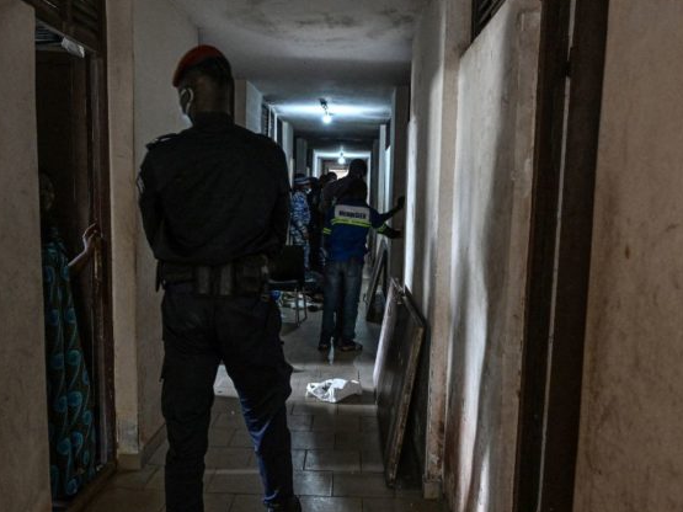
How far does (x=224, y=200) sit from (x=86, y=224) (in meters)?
1.09

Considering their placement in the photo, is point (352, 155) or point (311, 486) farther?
point (352, 155)

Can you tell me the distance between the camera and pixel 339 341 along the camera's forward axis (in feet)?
18.7

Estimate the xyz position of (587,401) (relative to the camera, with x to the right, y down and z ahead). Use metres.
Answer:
(0.51, 0.31, 1.31)

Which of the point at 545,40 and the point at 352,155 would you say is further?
the point at 352,155

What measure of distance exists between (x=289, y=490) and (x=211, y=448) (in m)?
1.06

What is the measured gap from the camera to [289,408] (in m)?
4.09

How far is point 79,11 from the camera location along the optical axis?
2.57 metres

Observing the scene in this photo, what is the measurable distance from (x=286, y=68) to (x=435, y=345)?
3.92 meters

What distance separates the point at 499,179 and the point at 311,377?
10.7 ft

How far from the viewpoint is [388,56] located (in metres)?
5.33

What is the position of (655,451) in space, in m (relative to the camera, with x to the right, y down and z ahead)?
(0.49, 0.31, 0.99)

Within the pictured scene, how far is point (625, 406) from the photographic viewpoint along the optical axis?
3.63 feet

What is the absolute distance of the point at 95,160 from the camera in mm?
2839

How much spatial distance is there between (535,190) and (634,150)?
17.4 inches

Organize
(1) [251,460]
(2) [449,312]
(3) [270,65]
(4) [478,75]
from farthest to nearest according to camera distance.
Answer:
1. (3) [270,65]
2. (1) [251,460]
3. (2) [449,312]
4. (4) [478,75]

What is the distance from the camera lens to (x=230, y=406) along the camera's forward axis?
4.08 m

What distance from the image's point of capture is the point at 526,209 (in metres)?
1.61

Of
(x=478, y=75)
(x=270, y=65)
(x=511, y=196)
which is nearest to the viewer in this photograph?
(x=511, y=196)

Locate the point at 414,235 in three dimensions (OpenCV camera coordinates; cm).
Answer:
(47, -13, 400)

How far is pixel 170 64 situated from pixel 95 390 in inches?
74.4

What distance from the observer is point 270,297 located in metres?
2.35
